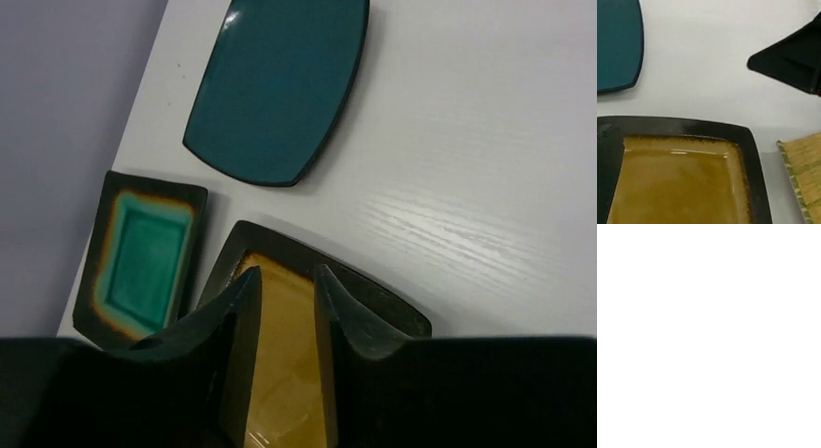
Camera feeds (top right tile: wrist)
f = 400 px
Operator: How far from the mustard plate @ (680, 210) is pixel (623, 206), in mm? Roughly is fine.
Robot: 58 mm
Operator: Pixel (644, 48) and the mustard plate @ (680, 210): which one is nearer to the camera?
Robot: the mustard plate @ (680, 210)
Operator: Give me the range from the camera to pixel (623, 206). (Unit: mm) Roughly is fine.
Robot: 415 mm
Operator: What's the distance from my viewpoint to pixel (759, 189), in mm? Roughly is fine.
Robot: 453 mm
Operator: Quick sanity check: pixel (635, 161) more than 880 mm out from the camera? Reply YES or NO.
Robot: NO
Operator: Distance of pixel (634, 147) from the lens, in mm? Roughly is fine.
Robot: 445 mm
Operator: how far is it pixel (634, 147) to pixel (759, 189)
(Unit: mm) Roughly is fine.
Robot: 145 mm
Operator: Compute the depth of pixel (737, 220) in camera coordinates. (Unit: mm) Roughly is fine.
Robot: 437 mm
